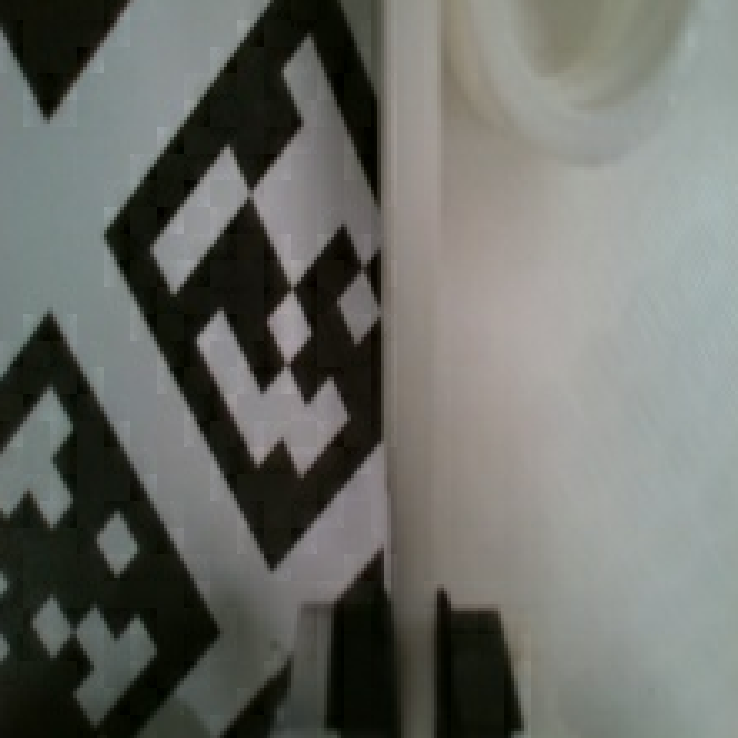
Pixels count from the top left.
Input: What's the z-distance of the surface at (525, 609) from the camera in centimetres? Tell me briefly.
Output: Roughly 11.8 cm from the viewpoint.
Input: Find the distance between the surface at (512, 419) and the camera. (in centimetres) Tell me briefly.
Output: Looks like 11.1 cm.
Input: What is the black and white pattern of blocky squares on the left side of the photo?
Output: Printed fiducial markers
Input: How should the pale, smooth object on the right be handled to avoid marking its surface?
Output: Grip its edge gently, without scraping
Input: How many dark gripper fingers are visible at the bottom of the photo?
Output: Two dark gripper fingers are visible.
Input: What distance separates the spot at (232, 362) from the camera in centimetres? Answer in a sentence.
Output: I'd say 10.2 cm.
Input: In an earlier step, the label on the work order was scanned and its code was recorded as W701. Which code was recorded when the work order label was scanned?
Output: The recorded code was W701.
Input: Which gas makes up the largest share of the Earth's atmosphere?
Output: Nitrogen makes up the largest share of the Earth's atmosphere.
